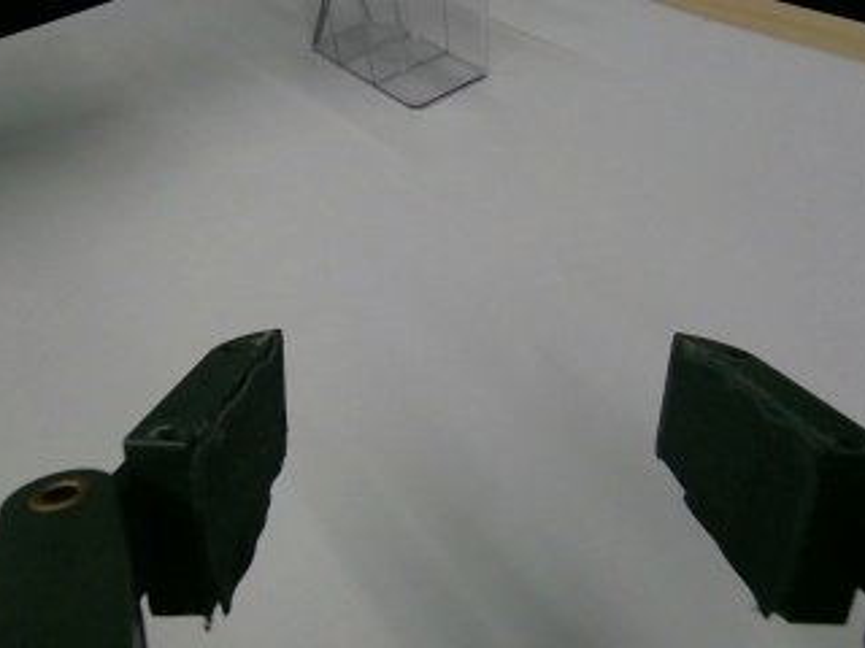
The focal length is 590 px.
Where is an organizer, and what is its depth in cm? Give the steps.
Location: (406, 47)
Opposite edges: (323, 54), (485, 54)
Size in the image = 485 - 323 = 162 px
Physical size ~ 10.8 cm
Depth = focal length * physical size / size in the image = 590 * 10.8 / 162 = 39.3 cm
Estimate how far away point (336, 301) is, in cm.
25.0
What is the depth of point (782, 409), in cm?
7.2
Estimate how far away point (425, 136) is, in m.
0.323
